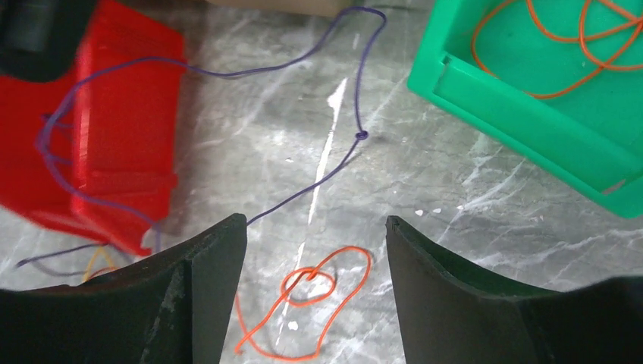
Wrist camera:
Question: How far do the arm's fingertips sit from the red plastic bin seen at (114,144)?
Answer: Approx. 14.8 centimeters.

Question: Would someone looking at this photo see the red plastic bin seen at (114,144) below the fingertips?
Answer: No.

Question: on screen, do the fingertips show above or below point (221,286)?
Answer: Above.

